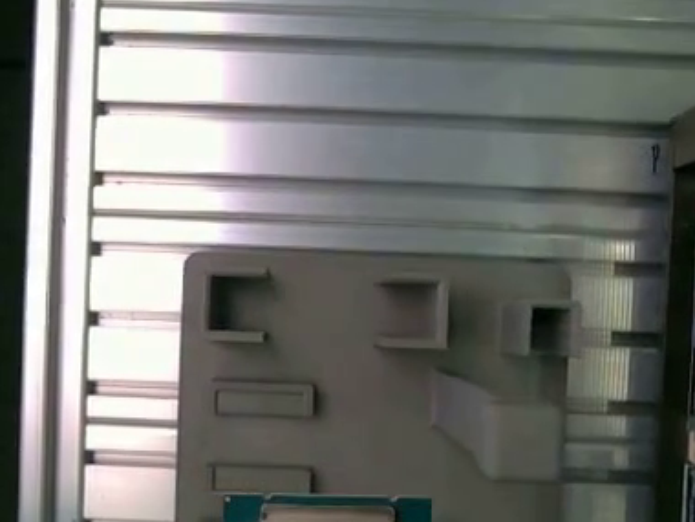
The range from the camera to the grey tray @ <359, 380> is 40.7 cm.
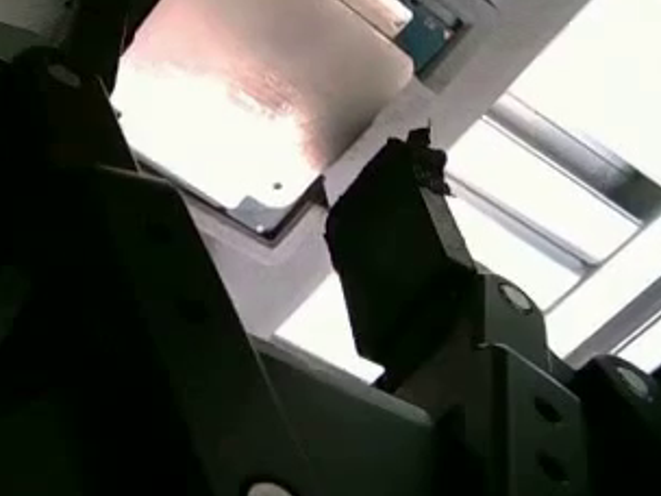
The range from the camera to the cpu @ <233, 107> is 14.9 cm.
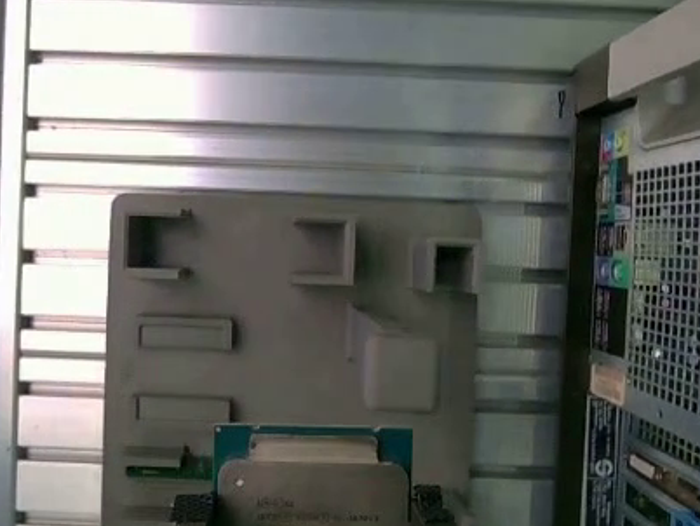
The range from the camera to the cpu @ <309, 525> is 15.2 cm.
